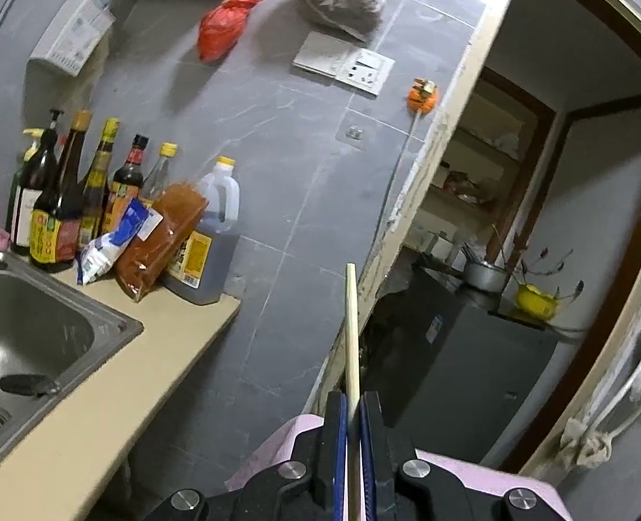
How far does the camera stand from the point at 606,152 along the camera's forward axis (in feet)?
3.73

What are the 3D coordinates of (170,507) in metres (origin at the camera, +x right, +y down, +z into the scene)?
(-0.037, 0.055, 0.060)

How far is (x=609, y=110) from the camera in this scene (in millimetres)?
1149

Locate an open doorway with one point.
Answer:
(554,259)

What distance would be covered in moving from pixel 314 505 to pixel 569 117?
2240 mm

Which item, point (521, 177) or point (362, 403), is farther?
point (521, 177)

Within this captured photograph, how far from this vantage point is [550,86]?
159.1 centimetres

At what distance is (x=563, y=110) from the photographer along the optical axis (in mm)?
1595

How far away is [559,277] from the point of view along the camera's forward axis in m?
1.26

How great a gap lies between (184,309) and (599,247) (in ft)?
4.70

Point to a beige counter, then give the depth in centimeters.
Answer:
(94, 416), 25.8 centimeters

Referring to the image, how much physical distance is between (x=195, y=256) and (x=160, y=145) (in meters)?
0.27

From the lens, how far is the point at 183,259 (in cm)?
56.3

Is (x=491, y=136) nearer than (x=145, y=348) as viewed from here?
No

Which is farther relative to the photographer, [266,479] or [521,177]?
[521,177]

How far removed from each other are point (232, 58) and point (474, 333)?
3.382 ft

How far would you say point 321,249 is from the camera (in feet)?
2.14

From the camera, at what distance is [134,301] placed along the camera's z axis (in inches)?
19.58

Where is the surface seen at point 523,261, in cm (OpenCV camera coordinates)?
(105.9, -2.4, 159.3)

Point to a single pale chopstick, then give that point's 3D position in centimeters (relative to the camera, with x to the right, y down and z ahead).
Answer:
(353, 338), at (1.3, 3.1, 13.5)
